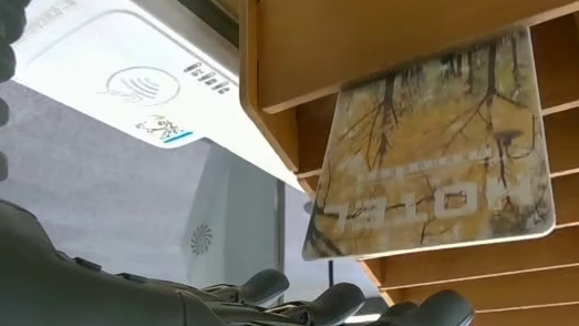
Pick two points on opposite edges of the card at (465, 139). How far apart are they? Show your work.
Physical size: about 5.3 cm
Edge pixels: (325, 158), (542, 130)
Size in pixels = sqrt((542 - 325)^2 + (158 - 130)^2) = 219 px
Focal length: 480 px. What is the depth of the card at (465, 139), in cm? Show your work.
Depth = focal length * physical size / size in pixels = 480 * 5.3 / 219 = 11.6 cm
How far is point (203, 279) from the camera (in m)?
1.401
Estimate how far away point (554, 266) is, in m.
0.183
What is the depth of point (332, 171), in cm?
12.5
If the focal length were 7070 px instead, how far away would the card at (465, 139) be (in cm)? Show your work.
Depth = focal length * physical size / size in pixels = 7070 * 5.3 / 219 = 171.1 cm
